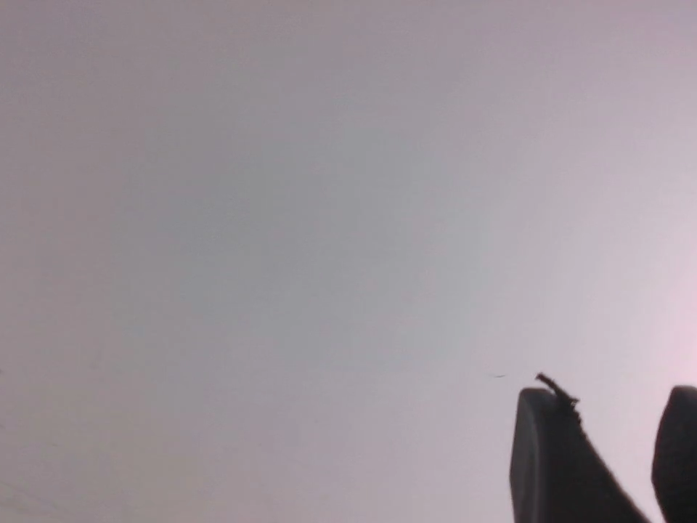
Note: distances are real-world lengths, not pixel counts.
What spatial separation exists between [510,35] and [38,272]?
0.435 meters

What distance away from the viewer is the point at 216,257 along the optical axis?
56.3 cm

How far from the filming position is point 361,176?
1.806 ft

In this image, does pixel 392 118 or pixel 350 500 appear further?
pixel 350 500

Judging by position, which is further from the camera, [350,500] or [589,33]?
[350,500]

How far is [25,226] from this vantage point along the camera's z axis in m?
0.549

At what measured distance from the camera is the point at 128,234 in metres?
0.556

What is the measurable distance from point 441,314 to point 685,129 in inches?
10.21

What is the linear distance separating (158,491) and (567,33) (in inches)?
20.92

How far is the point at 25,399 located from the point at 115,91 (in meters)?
0.275

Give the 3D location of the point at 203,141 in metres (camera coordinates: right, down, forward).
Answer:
(-0.119, -0.099, 0.542)

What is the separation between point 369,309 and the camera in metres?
0.577

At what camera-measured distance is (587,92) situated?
0.546 metres

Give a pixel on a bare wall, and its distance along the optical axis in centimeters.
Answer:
(252, 218), 55.8 centimeters

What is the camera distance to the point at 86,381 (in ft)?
1.890

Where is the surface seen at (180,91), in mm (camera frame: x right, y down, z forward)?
(-135, -136, 532)

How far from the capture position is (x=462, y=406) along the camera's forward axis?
23.60 inches
